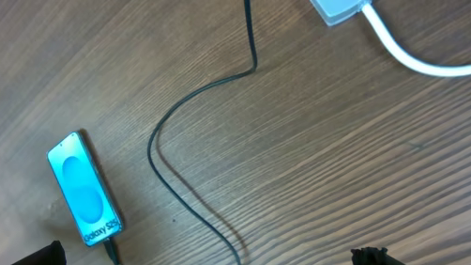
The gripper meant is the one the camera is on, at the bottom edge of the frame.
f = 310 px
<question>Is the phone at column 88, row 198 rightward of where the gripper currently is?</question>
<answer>no</answer>
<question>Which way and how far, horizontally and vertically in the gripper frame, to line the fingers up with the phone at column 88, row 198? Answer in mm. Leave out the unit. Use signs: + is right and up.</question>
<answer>[-163, -152]</answer>
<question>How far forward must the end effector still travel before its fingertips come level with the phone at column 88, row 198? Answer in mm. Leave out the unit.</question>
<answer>261</answer>
